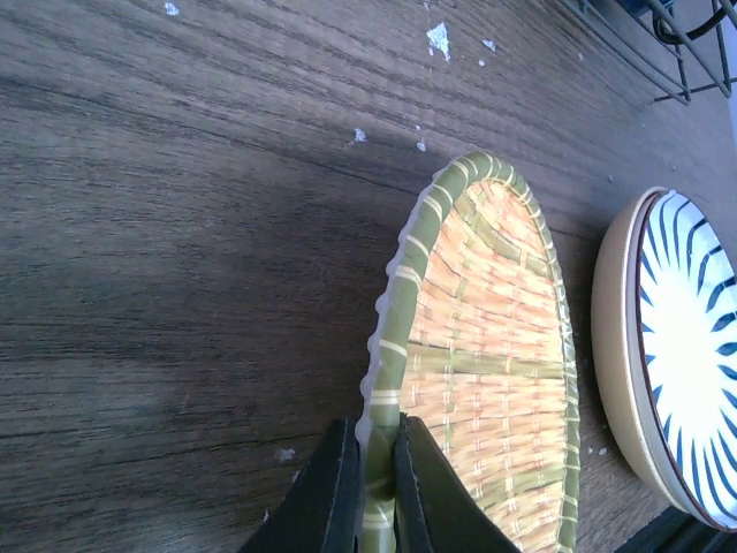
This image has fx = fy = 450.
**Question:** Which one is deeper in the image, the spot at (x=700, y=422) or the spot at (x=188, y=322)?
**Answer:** The spot at (x=700, y=422).

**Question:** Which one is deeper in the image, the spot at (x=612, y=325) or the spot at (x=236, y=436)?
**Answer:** The spot at (x=612, y=325).

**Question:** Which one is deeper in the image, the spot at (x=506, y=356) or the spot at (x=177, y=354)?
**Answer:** The spot at (x=506, y=356).

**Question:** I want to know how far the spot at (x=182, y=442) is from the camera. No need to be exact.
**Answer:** 4 in.

